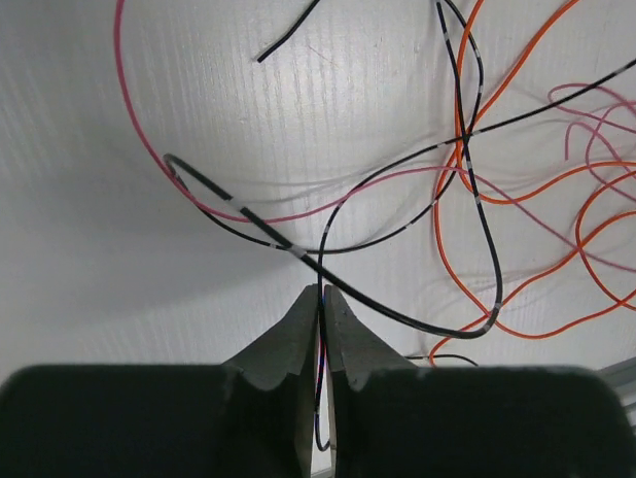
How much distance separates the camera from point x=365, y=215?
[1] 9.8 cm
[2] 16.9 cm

2

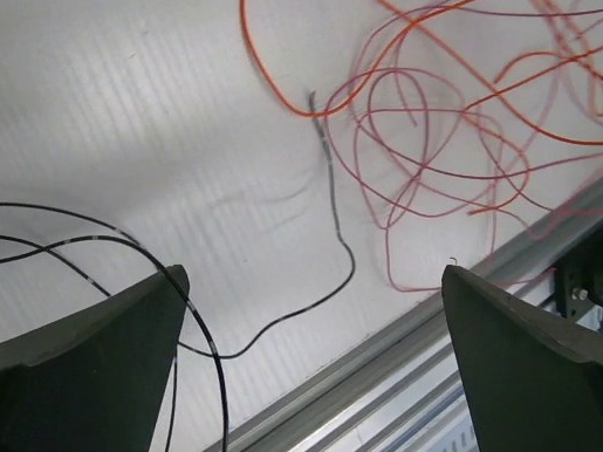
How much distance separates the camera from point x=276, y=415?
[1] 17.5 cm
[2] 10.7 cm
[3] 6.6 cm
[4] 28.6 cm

4

